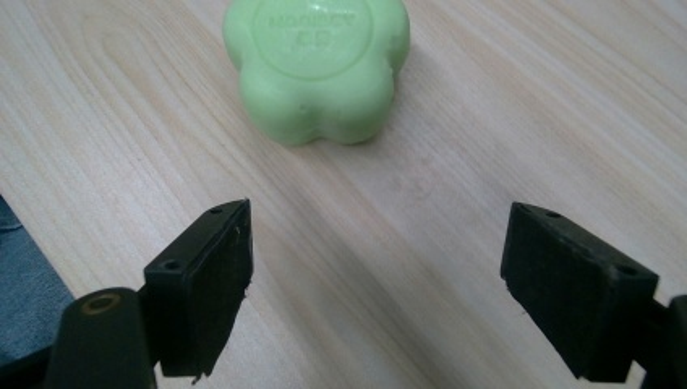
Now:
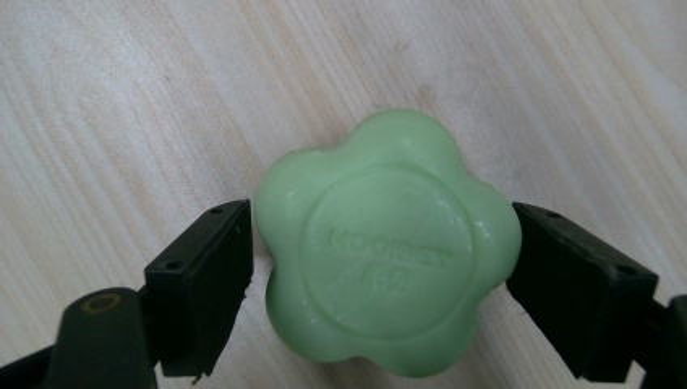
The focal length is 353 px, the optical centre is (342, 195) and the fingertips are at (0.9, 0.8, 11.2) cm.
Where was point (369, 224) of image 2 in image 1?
[294, 9]
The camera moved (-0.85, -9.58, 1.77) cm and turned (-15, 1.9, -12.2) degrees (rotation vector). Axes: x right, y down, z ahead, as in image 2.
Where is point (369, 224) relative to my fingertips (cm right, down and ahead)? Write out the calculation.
Same point in image 1: (294, 9)
Lens distortion: small
With the camera's turn undone = (294, 9) rotated by (15, -1.9, 12.2) degrees = (331, -141)
Shift in y = -141 - 224 = -365 px
Pixels from centre = -141 - 195 = -336 px
Depth = (focal length · move down - pixels from centre · move ahead) / shift = (353 · (-9.58) - (-336) · 1.77) / (-365) = (-3381.74 - (-594.72)) / (-365) = -2787.02 / (-365) = 7.6 cm
Right of the camera = (x - centre x) · depth / focal length = (369 - 342) · 7.6 / 353 = 0.6 cm
Down from the camera = (y - centre y) · depth / focal length = (224 - 195) · 7.6 / 353 = 0.6 cm
Offset = (right, down, depth) - fingertips = (0.6, 0.6, 7.6) - (0.9, 0.8, 11.2) = (-0.3, -0.2, -3.6) cm
Between the fingers? maybe
